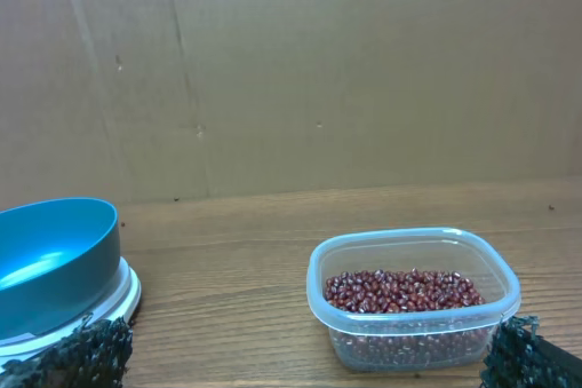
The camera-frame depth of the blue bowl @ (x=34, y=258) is 39.4 centimeters.
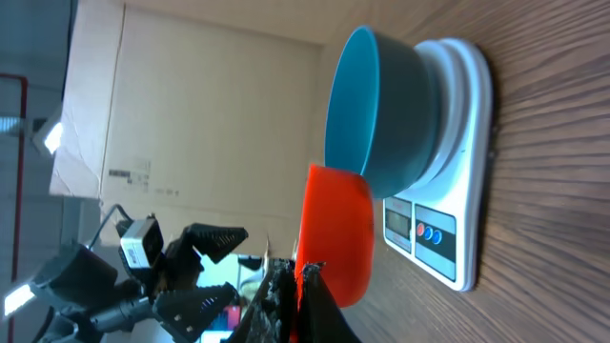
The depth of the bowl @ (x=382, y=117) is 22.1 centimeters.
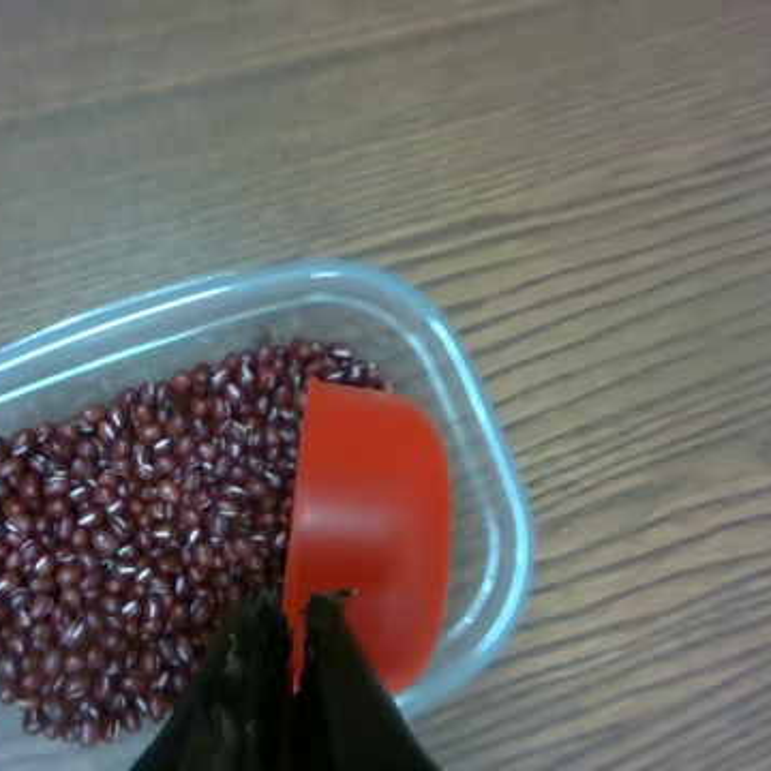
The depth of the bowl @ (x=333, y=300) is 18.9 centimeters.
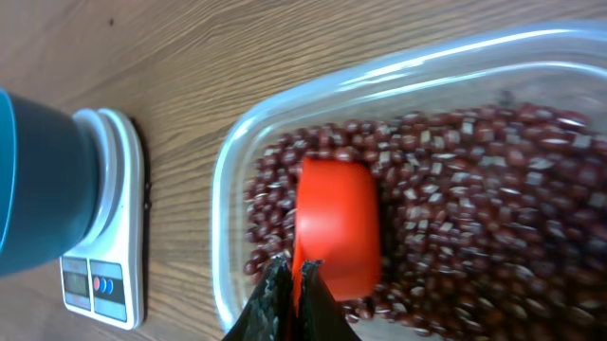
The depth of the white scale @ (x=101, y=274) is 30.5 centimeters.
